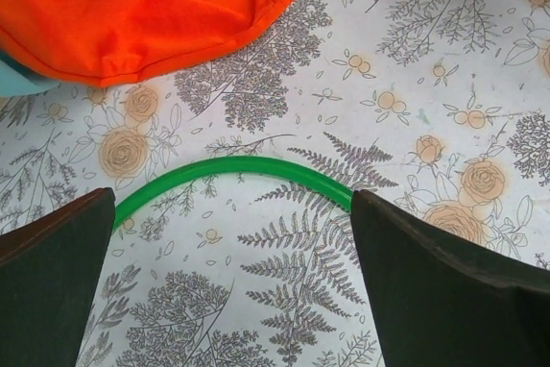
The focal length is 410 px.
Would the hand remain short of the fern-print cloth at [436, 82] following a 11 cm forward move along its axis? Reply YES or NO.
YES
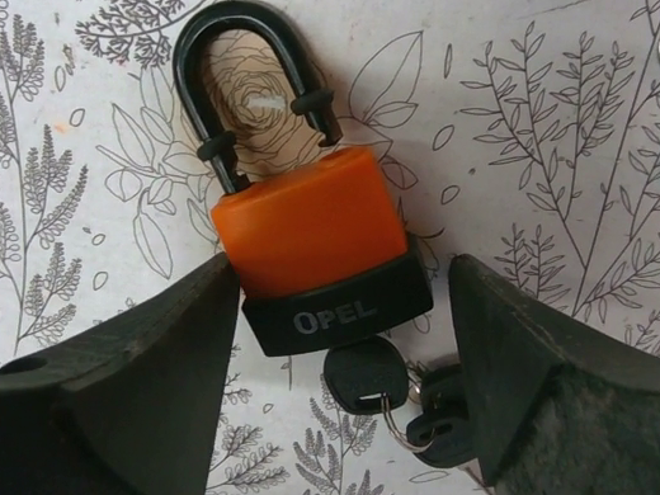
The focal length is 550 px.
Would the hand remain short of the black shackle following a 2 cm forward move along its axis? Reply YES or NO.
YES
